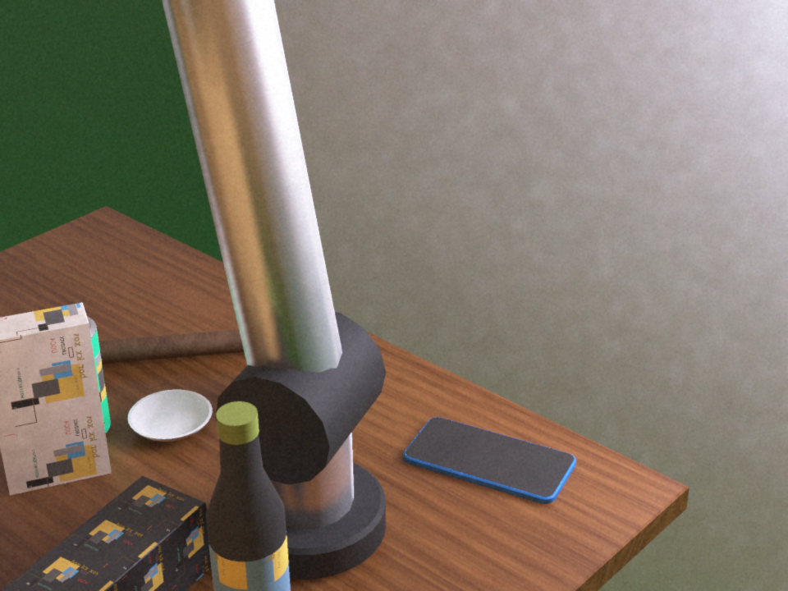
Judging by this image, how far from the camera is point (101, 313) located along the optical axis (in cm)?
154.1

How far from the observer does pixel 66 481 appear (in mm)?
1278

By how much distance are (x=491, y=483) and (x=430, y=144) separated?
632 millimetres

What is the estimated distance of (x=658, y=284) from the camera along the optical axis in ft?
5.25

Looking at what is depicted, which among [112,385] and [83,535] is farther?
[112,385]

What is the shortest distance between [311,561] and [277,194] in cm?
33.0

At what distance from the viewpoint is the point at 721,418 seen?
5.301ft

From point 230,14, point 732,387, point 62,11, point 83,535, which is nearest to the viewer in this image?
point 230,14

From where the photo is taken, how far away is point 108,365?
145.0cm

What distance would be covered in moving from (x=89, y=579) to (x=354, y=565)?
23.1 cm

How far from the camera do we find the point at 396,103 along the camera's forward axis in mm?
1780

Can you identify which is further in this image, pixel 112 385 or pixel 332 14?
pixel 332 14

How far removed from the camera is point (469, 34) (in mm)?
1647

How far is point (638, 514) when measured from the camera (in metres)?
1.23

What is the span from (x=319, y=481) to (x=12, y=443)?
11.94 inches

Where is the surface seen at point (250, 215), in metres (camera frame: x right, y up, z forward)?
(-0.109, 0.061, 1.022)

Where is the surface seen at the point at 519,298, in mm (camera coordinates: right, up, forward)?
(165, -4, 1768)
